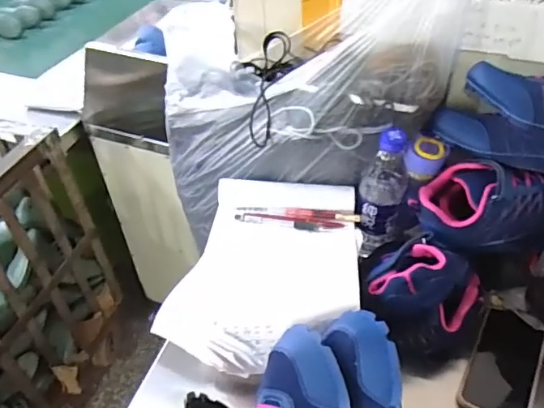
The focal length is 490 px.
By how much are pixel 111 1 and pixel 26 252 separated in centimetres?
116.5

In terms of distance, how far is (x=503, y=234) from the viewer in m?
0.594

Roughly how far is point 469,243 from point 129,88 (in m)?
0.803

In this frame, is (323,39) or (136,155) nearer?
(323,39)

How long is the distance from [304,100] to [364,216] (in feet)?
0.594

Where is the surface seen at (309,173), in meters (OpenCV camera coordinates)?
(0.053, -0.044, 0.692)

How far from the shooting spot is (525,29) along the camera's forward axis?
23.34 inches

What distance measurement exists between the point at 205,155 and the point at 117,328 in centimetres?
91.4

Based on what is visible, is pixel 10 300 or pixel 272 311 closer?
pixel 272 311

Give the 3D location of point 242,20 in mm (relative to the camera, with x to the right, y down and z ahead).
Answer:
(-43, -271, 722)

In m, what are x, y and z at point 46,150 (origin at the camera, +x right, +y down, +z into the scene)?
(-0.451, -0.108, 0.997)

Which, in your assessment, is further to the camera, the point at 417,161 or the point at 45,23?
the point at 45,23

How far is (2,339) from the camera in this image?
98.6 cm

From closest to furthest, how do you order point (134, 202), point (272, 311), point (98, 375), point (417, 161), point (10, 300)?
point (272, 311)
point (417, 161)
point (10, 300)
point (134, 202)
point (98, 375)

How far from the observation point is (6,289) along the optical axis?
0.983 metres

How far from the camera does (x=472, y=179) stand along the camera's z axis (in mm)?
613

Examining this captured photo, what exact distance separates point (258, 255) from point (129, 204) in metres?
0.718

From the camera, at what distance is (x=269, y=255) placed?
64.2cm

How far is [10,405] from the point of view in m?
1.089

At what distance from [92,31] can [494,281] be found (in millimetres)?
1502

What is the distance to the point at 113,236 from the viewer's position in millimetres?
1396

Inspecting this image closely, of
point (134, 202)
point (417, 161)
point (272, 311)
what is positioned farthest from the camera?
point (134, 202)

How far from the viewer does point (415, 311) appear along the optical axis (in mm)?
607
